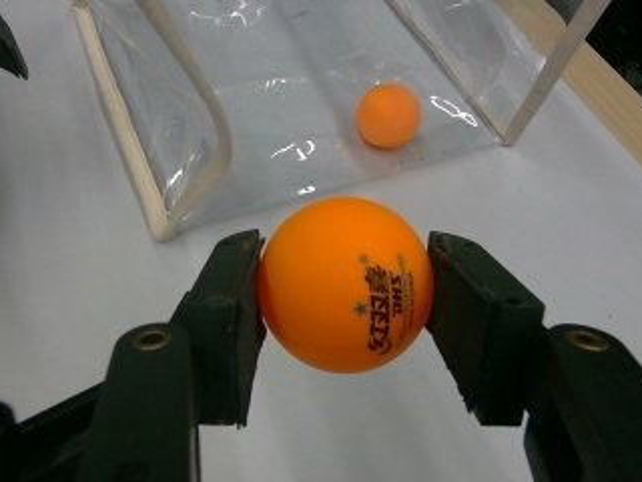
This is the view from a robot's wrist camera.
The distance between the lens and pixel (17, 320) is 20 cm.
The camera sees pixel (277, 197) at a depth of 26 cm.
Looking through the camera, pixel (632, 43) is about 142 cm away.
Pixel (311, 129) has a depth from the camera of 29 cm.
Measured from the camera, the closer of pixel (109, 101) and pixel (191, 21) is pixel (109, 101).
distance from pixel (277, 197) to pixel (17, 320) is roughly 14 cm
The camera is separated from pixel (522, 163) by 30 cm.
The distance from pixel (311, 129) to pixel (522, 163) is 15 cm.
